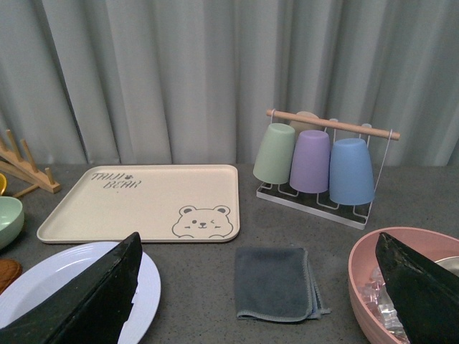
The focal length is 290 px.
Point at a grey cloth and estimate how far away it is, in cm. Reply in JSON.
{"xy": [276, 289], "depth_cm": 42.3}
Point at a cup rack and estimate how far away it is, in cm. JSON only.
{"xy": [318, 204], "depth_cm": 60.2}
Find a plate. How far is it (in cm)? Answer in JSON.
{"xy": [51, 274], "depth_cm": 42.5}
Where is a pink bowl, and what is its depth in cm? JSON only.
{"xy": [437, 246], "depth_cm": 39.4}
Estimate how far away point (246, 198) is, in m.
0.643
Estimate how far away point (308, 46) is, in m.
0.654
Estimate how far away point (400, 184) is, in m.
0.690
